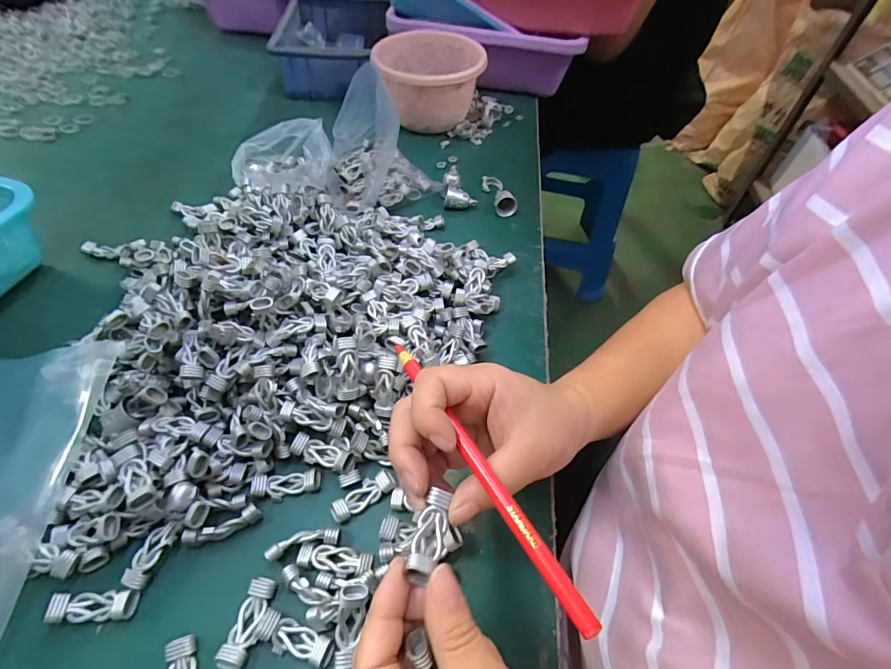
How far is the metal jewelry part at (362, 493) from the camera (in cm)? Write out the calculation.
Opposite edges: (332, 518), (393, 475)
Physical size ≈ 5.1 cm
Size in the image = sqrt((393 - 332)^2 + (518 - 475)^2) = 75 px
Focal length ≈ 440 px
Depth = focal length * physical size / size in the image = 440 * 5.1 / 75 = 29.9 cm
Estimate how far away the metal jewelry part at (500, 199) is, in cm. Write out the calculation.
Opposite edges: (485, 175), (510, 216)
Physical size ≈ 6.0 cm
Size in the image = sqrt((510 - 485)^2 + (216 - 175)^2) = 48 px
Depth = focal length * physical size / size in the image = 440 * 6.0 / 48 = 55.0 cm
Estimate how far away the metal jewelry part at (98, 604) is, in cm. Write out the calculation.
Opposite edges: (46, 610), (138, 605)
Physical size ≈ 5.3 cm
Size in the image = sqrt((138 - 46)^2 + (610 - 605)^2) = 92 px
Depth = focal length * physical size / size in the image = 440 * 5.3 / 92 = 25.3 cm
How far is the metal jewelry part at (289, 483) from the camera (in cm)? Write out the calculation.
Opposite edges: (249, 489), (320, 480)
Physical size ≈ 5.0 cm
Size in the image = sqrt((320 - 249)^2 + (489 - 480)^2) = 72 px
Depth = focal length * physical size / size in the image = 440 * 5.0 / 72 = 30.6 cm
